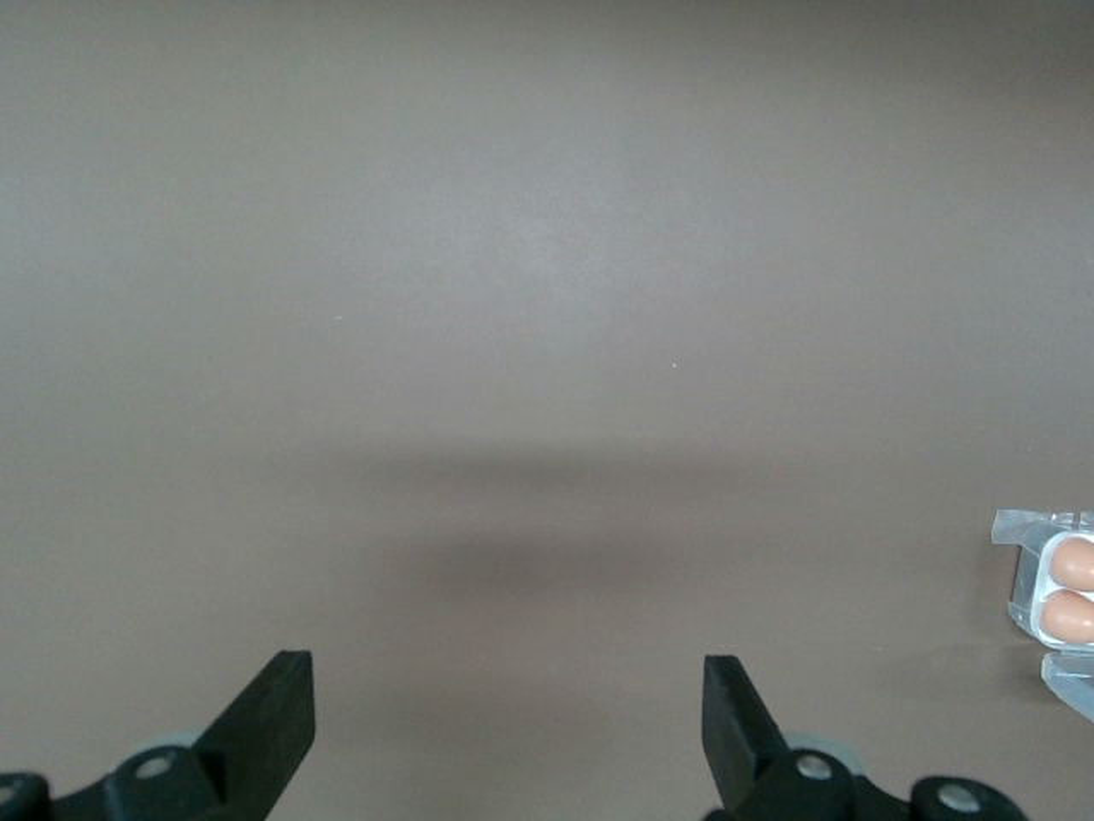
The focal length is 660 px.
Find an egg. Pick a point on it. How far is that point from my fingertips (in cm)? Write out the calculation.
Where the fingertips would meet: pixel (510, 668), depth: about 16.4 cm
Egg: pixel (1065, 611), depth: about 53.1 cm
Ahead = object depth - fingertip depth = 53.1 - 16.4 = 36.7 cm
Right of the fingertips: about 42.5 cm
Down from the fingertips: about 9.4 cm
Distance = sqrt(ahead^2 + right^2 + down^2) = sqrt(36.7^2 + 42.5^2 + 9.4^2) = 56.9 cm
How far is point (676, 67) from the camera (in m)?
0.511
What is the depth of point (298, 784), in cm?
58.4
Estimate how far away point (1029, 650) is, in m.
0.576
